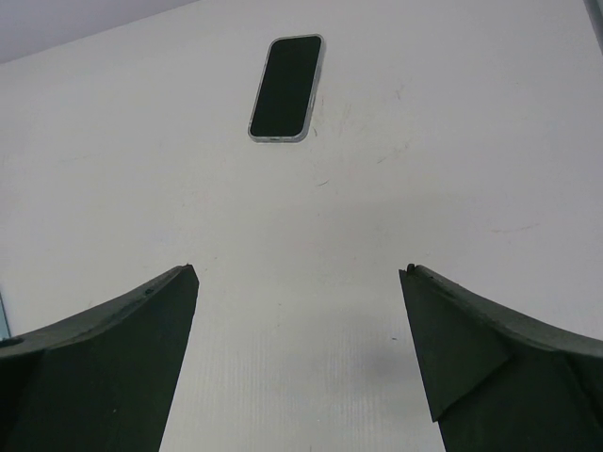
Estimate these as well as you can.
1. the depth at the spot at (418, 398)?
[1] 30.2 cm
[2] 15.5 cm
[1]
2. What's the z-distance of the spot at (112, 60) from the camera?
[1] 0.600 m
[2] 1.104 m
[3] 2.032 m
[1]
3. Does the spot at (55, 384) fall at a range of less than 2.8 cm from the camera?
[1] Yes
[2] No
[2]
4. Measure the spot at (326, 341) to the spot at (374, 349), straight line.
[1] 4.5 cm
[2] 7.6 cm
[1]
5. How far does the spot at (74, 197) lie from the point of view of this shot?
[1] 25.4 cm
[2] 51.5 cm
[2]
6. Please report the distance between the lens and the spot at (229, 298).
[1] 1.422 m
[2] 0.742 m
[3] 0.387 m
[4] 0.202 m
[3]
